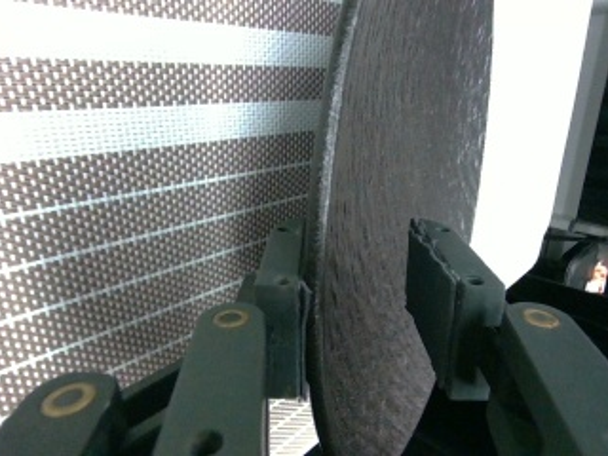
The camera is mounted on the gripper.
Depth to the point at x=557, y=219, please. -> ~151.6 cm
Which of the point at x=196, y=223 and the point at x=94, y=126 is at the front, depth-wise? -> The point at x=94, y=126
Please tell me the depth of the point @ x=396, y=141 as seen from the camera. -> ~17.4 cm
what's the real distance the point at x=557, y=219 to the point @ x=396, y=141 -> ~163.0 cm
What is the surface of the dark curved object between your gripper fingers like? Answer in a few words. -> Rough, with fine grain-like lines
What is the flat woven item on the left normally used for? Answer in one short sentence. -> It is normally laid on a table under dishes to protect the surface.
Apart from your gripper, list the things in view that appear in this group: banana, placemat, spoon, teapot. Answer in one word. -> Placemat
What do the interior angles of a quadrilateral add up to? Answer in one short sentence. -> The interior angles of a quadrilateral add up to 360 degrees.
